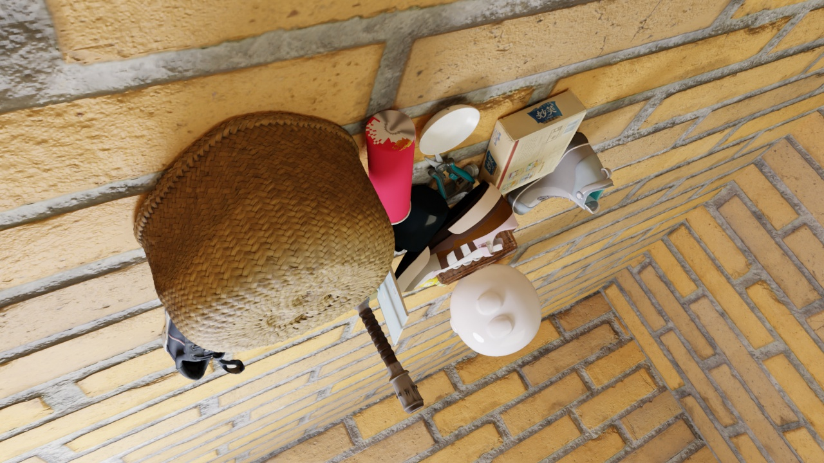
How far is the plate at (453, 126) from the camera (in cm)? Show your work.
Edges: (419, 149), (478, 110)
Physical size parallel to the image plane ≈ 10.7 cm
Size in pixels = √((478 − 419)² + (149 − 110)²) = 71 px
Focal length ≈ 590 px
Distance from the camera = focal length × physical size / size in pixels = 590 × 10.7 / 71 = 88.9 cm
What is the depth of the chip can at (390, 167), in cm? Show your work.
Edges: (391, 109), (391, 224)
Physical size parallel to the image plane ≈ 17.1 cm
Size in pixels = 224 − 109 = 115 px
Distance from the camera = focal length × physical size / size in pixels = 590 × 17.1 / 115 = 87.7 cm
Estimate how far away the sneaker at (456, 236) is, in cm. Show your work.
Edges: (400, 292), (510, 205)
Physical size parallel to the image plane ≈ 27.0 cm
Size in pixels = √((510 − 400)² + (292 − 205)²) = 140 px
Distance from the camera = focal length × physical size / size in pixels = 590 × 27.0 / 140 = 113.8 cm
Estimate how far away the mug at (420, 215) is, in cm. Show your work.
Edges: (428, 185), (396, 251)
Physical size parallel to the image plane ≈ 13.2 cm
Size in pixels = √((428 − 396)² + (251 − 185)²) = 73 px
Distance from the camera = focal length × physical size / size in pixels = 590 × 13.2 / 73 = 106.7 cm
